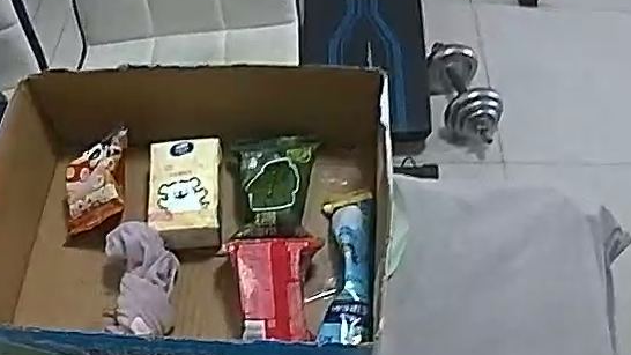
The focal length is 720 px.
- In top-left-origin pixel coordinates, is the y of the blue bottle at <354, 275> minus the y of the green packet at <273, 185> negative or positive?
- positive
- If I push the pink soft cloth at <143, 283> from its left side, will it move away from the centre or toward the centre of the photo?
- toward the centre
